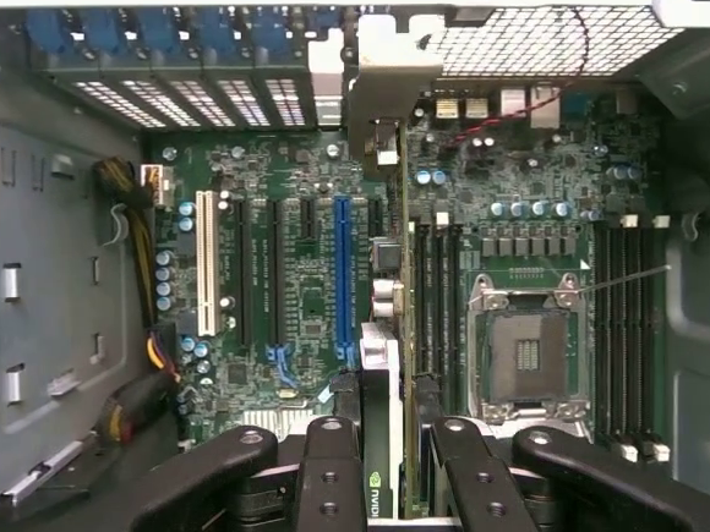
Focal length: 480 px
Is the white connector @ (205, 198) farther from the right or left edge of the photo?
(A) right (B) left
A
Seen by the camera, which item is not farther left, the white connector or the square processor socket?
(A) the white connector (B) the square processor socket
B
If the picture were mirrored top-to-bottom, would the white connector then sit nearer the top edge than the square processor socket?
(A) yes (B) no
B
